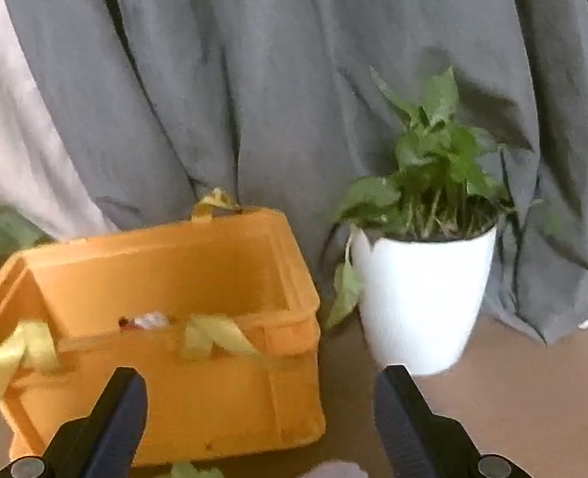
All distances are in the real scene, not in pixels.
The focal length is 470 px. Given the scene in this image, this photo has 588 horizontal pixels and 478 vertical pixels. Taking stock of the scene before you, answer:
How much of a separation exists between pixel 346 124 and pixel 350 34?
104 millimetres

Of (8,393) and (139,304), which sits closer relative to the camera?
(8,393)

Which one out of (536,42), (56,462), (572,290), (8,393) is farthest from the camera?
(572,290)

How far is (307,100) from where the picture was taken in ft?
1.43

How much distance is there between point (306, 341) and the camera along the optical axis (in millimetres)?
320

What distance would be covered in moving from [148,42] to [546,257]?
466mm

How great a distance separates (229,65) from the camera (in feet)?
1.51

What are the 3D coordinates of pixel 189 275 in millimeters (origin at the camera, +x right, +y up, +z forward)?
(-105, -36, 470)

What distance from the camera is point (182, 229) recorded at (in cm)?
45.6

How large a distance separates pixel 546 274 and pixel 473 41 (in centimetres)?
25.3

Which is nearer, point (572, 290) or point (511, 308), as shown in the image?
point (572, 290)

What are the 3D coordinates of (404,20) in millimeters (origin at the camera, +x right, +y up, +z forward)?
(107, 207, 407)

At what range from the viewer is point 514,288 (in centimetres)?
50.9

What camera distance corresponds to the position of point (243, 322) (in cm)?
30.1

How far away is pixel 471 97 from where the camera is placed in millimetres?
421

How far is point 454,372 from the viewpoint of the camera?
43.7 centimetres

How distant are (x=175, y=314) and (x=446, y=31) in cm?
39.2

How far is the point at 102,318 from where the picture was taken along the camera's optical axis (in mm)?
472

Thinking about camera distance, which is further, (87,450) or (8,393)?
(8,393)

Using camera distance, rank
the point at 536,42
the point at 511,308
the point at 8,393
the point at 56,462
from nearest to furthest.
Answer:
1. the point at 56,462
2. the point at 8,393
3. the point at 536,42
4. the point at 511,308

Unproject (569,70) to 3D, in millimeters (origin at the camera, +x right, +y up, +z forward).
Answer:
(241, 145, 341)

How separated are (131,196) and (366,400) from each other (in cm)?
32.9

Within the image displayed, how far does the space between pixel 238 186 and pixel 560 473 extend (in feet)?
1.43
